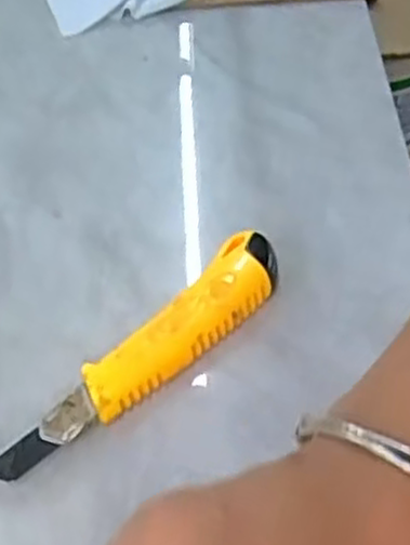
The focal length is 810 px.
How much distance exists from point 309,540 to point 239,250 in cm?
26.4

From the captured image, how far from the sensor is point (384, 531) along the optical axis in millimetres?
205

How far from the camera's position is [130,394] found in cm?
41.2

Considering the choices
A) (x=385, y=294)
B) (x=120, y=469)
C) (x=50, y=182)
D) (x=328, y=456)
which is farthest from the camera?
(x=50, y=182)

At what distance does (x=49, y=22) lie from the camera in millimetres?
637

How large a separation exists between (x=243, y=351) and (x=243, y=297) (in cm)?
2.9

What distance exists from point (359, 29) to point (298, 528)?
49.3 centimetres

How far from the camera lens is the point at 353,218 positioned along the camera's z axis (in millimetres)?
495

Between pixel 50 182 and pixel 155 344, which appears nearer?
pixel 155 344

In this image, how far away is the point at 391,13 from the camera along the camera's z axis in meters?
1.376

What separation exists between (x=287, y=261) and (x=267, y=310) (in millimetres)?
37

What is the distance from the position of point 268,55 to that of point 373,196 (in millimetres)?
162

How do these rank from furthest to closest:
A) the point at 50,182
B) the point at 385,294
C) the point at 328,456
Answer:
the point at 50,182 → the point at 385,294 → the point at 328,456

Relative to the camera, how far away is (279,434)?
0.405m

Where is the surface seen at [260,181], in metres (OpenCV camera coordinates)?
(0.035, -0.058, 0.513)

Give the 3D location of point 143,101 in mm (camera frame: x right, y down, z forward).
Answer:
(-44, -123, 571)

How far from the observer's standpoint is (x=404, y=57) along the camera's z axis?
1.299m

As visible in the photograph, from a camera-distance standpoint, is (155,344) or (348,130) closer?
(155,344)

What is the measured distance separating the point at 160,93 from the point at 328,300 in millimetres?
215

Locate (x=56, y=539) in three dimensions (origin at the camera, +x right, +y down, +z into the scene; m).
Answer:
(-0.066, 0.118, 0.380)

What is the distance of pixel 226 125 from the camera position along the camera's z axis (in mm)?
540

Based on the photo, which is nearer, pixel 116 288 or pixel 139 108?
pixel 116 288

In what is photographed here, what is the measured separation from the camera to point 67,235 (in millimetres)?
499
